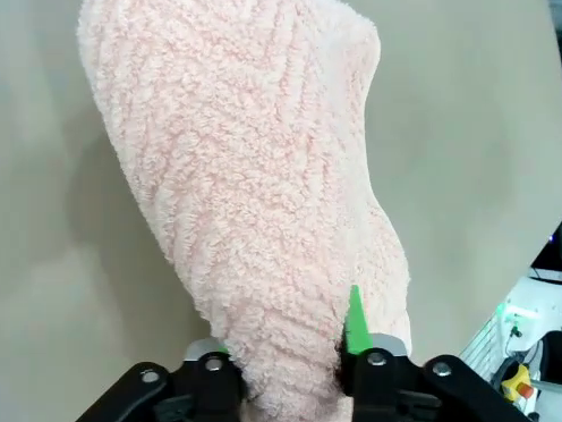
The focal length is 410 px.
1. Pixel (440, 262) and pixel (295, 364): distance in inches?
13.5 inches.
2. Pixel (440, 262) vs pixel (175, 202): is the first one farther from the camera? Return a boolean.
True
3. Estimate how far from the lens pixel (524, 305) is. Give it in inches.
33.4 inches.
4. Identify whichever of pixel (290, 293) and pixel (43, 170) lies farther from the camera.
Pixel (43, 170).
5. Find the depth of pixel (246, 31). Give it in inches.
4.2 inches.
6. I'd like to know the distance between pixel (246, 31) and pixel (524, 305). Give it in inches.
38.9 inches.
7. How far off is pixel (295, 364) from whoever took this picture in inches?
4.6 inches.
